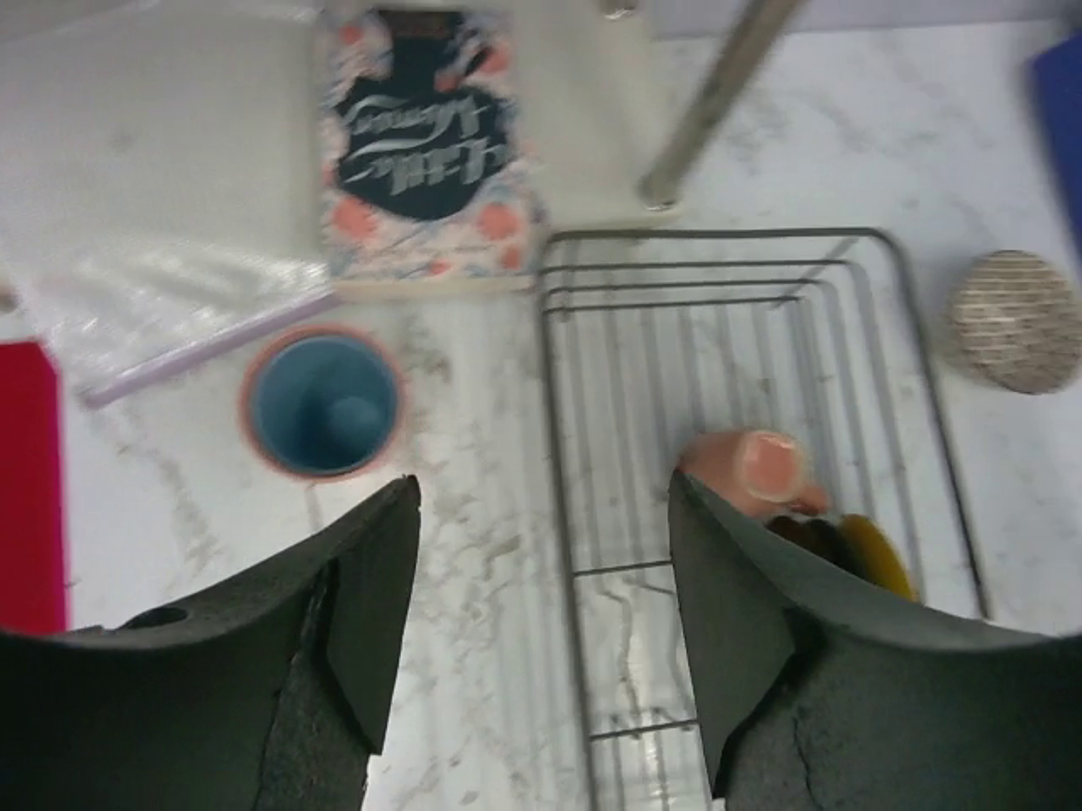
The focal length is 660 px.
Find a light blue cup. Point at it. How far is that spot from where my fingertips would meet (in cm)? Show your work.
Where the fingertips would meet: at (543, 491), depth ≈ 14.9 cm
Light blue cup: at (322, 404), depth ≈ 45.0 cm
Ahead = object depth − fingertip depth = 45.0 − 14.9 = 30.1 cm
Right of the fingertips ≈ -15.4 cm
Down from the fingertips ≈ -2.1 cm
Straight-line distance = √(ahead² + right² + down²) = √(30.1² + (-15.4)² + (-2.1)²) = 33.9 cm
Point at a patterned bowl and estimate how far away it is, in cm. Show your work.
Pixel: (1016, 311)
Edges: (1016, 250), (1016, 391)
Size in the image = 391 − 250 = 141 px
True size ≈ 11.2 cm
Depth = focal length × true size ÷ size in the image = 660 × 11.2 ÷ 141 = 52.4 cm
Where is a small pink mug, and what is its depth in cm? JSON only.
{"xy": [756, 468], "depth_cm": 39.8}
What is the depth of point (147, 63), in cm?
42.8
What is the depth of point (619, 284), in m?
0.526
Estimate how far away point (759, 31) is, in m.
0.310
